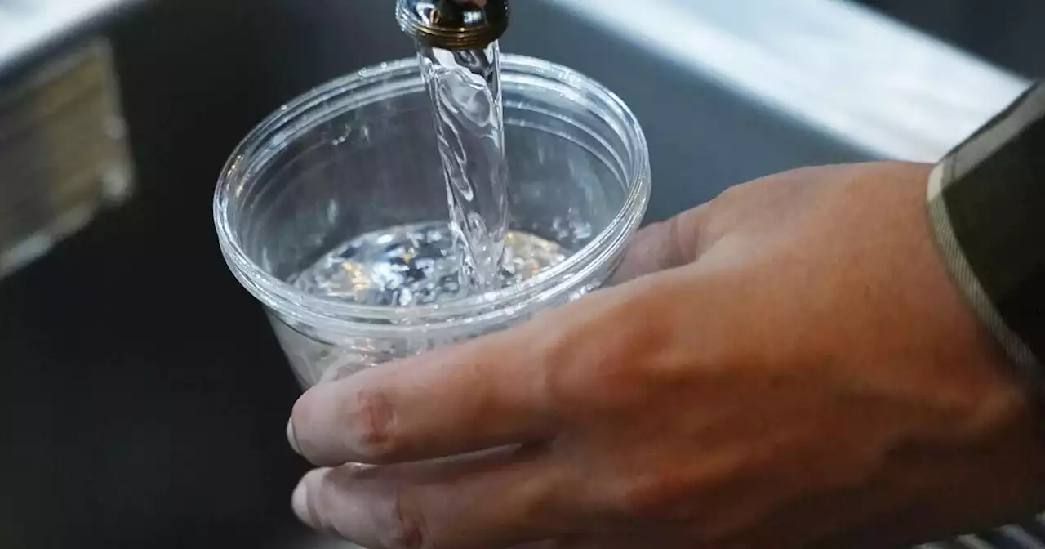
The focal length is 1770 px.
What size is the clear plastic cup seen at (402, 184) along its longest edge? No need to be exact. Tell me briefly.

Around 12 centimeters, longest side.

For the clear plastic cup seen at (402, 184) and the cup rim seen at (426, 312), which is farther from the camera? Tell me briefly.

The clear plastic cup lies farther out.

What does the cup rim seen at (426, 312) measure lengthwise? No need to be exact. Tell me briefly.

Approximately 11 centimeters.

